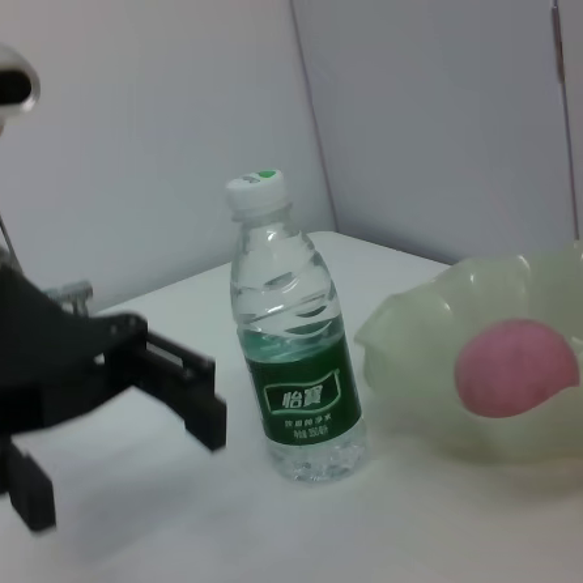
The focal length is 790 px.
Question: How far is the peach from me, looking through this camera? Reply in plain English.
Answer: Around 42.5 cm.

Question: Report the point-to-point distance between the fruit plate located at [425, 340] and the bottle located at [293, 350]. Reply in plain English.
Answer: 15.4 cm

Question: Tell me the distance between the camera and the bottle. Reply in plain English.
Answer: Its depth is about 42.1 cm.

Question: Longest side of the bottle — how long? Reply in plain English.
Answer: It's 18.0 cm long.

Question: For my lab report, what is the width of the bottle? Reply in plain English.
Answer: It measures about 5.7 cm.

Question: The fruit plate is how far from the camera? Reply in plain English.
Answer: About 54.0 cm.

